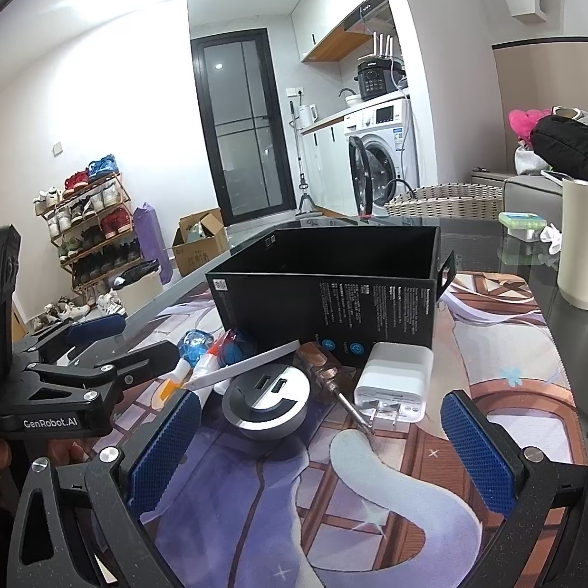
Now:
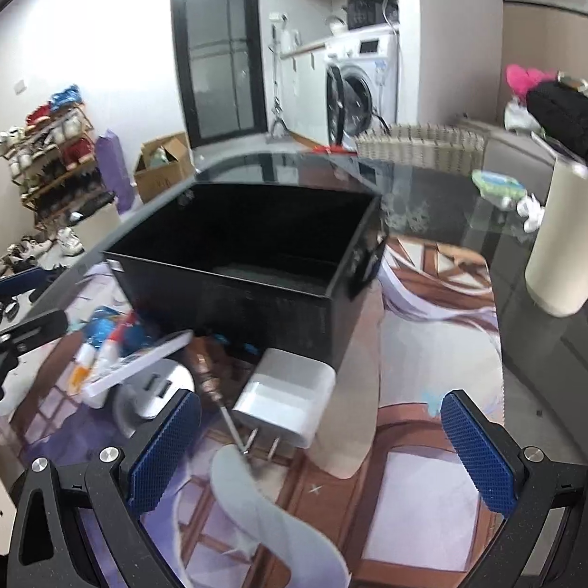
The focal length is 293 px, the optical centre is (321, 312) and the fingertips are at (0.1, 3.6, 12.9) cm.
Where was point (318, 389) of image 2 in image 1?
[426, 365]
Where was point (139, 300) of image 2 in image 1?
[240, 318]
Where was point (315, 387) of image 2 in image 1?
[424, 363]
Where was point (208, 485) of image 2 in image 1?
[329, 467]
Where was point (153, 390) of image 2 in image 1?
[267, 387]
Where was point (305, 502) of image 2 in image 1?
[427, 466]
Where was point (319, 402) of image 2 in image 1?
[428, 375]
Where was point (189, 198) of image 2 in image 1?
[271, 241]
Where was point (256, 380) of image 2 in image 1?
[372, 364]
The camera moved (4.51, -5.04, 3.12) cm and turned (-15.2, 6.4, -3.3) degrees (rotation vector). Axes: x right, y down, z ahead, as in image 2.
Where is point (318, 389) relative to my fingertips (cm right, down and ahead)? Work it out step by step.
Match in image 1: (426, 365)
Lens distortion: small
Corrected for the turn = (426, 365) rotated by (15.2, -6.4, 3.3) degrees = (388, 291)
Shift in y = 291 - 389 = -98 px
Pixels from centre = 291 - 312 = -21 px
Depth = (focal length * move down - pixels from centre * move ahead) / shift = (293 * (-5.04) - (-21) * 3.12) / (-98) = (-1476.72 - (-65.52)) / (-98) = -1411.2 / (-98) = 14.4 cm
Right of the camera = (x - centre x) * depth / focal length = (318 - 321) * 14.4 / 293 = -0.1 cm
Down from the camera = (y - centre y) * depth / focal length = (389 - 312) * 14.4 / 293 = 3.8 cm
Offset = (right, down, depth) - fingertips = (-0.1, 3.8, 14.4) - (0.1, 3.6, 12.9) = (-0.2, 0.2, 1.5) cm
Between the fingers? maybe
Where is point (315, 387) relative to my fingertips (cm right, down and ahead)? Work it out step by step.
Match in image 1: (424, 363)
Lens distortion: small
Corrected for the turn = (424, 363) rotated by (15.2, -6.4, 3.3) degrees = (387, 289)
Shift in y = 289 - 387 = -98 px
Pixels from centre = 289 - 312 = -23 px
Depth = (focal length * move down - pixels from centre * move ahead) / shift = (293 * (-5.04) - (-23) * 3.12) / (-98) = (-1476.72 - (-71.76)) / (-98) = -1404.96 / (-98) = 14.3 cm
Right of the camera = (x - centre x) * depth / focal length = (315 - 321) * 14.3 / 293 = -0.3 cm
Down from the camera = (y - centre y) * depth / focal length = (387 - 312) * 14.3 / 293 = 3.7 cm
Offset = (right, down, depth) - fingertips = (-0.3, 3.7, 14.3) - (0.1, 3.6, 12.9) = (-0.4, 0.1, 1.4) cm
Between the fingers? maybe
